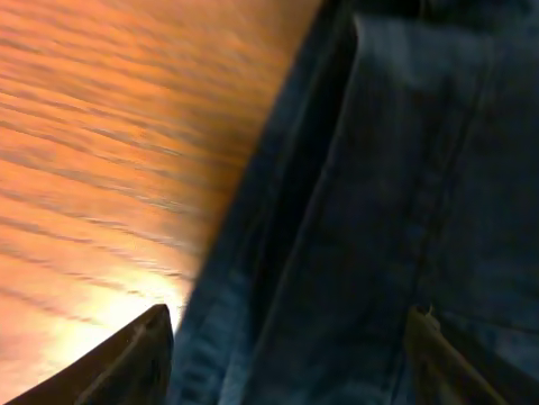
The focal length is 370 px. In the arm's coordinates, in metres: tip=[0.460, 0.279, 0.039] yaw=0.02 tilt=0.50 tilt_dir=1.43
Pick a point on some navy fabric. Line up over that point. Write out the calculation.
Navy fabric: at (453, 198)
Spot straight below the gripper: (275, 298)
Gap right in the picture ≈ 0.073 m
Gap up in the picture ≈ 0.040 m
Picture right, in the arm's axes = (cos(yaw), sin(yaw)) = (cos(0.02), sin(0.02)) = (1.000, 0.020)
Picture up, in the arm's axes = (-sin(yaw), cos(yaw)) = (-0.020, 1.000)
Move = gap right × picture right + gap up × picture up = 0.073 × (1.000, 0.020) + 0.040 × (-0.020, 1.000) = (0.072, 0.041) m
Target = tip + move = (0.460, 0.279) + (0.072, 0.041) = (0.532, 0.320) m
Length of the move = √(0.072² + 0.041²) = 0.083 m
Lined up to begin with (within 0.02 m)? 0.083 ≥ 0.02, so no
